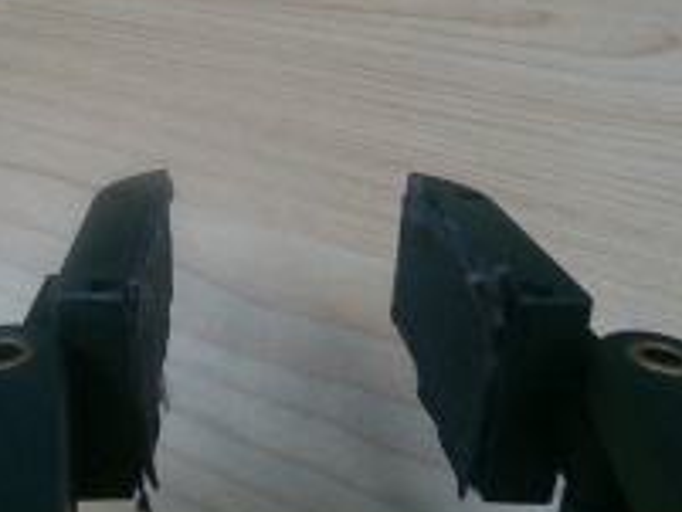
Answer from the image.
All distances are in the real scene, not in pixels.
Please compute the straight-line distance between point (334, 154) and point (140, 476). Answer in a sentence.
That's roughly 0.114 metres.

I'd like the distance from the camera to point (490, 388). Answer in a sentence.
Point (490, 388) sits about 0.080 metres away.

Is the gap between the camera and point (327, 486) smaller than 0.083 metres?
no

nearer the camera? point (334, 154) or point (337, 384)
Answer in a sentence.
The nearer one is point (337, 384).

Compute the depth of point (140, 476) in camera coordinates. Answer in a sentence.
I'd estimate 0.078 metres.

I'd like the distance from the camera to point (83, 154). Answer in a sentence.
Point (83, 154) sits about 0.173 metres away.

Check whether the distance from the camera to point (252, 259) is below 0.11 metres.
no

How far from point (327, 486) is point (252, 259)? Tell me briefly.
Best guess: 0.050 metres.

